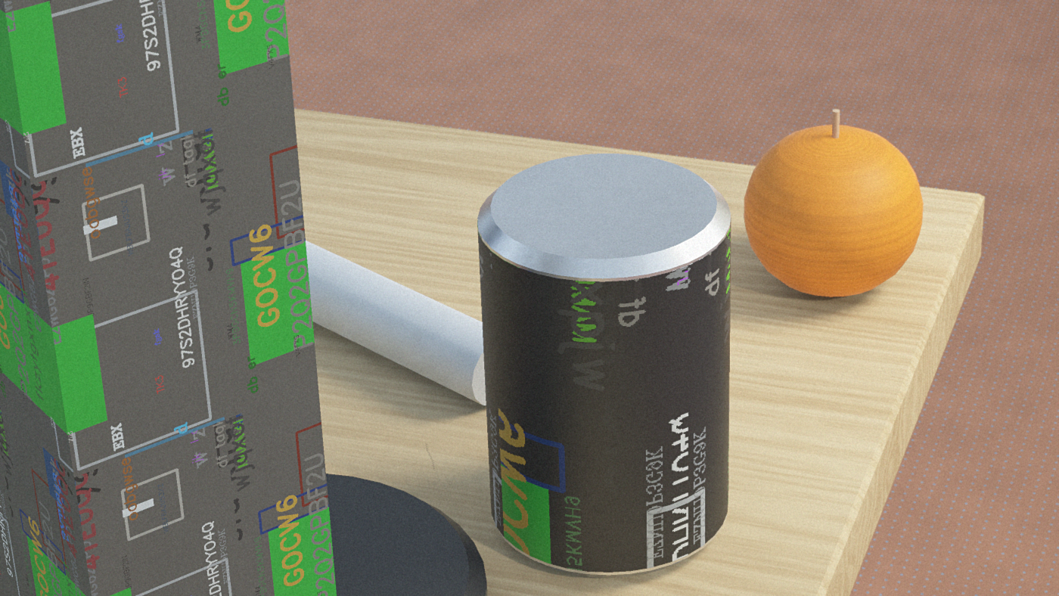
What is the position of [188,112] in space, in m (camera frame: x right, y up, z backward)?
(-0.062, 0.034, -0.452)

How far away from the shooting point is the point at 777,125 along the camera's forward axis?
239.2 cm

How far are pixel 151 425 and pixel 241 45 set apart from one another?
0.076 meters

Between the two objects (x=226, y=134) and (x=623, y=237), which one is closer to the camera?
(x=226, y=134)

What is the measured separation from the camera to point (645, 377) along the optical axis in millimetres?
713

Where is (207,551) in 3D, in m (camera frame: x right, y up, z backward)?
(-0.064, -0.051, -0.496)

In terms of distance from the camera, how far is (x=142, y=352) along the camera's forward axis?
18.39 inches

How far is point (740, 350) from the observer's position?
864 millimetres

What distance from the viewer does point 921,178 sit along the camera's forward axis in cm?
228.7

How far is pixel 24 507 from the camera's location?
1.642ft

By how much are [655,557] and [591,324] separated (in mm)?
85

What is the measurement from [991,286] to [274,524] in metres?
1.668

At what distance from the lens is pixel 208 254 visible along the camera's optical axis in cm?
46.7

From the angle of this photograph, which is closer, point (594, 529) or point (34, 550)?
point (34, 550)

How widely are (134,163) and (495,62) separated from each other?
2.101m

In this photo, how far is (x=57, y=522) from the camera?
0.486 meters

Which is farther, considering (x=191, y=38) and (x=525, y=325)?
(x=525, y=325)
